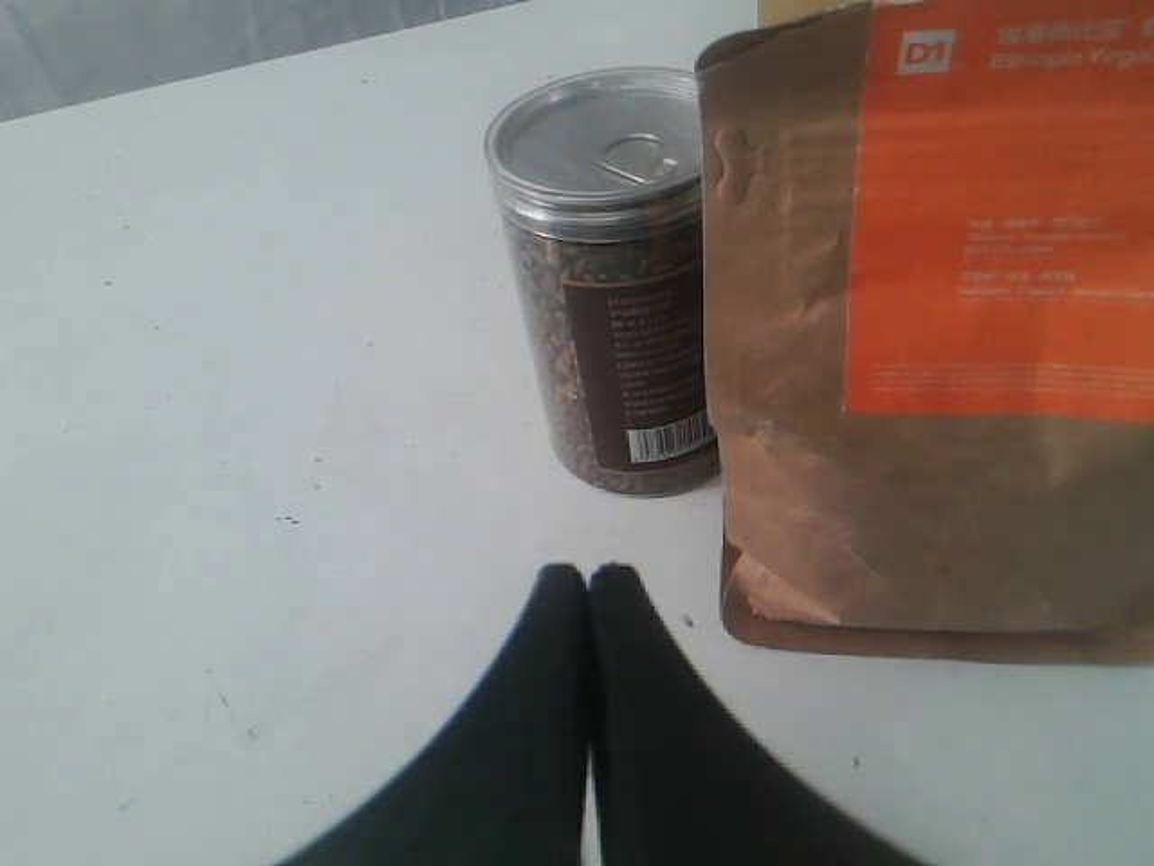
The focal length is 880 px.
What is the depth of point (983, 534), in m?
0.221
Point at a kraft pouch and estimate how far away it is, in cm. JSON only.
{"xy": [936, 359], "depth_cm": 19.3}
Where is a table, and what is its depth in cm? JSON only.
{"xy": [217, 451], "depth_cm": 35.7}
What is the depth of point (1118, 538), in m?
0.214
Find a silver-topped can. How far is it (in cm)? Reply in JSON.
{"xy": [604, 271], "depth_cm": 23.8}
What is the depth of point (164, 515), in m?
0.335
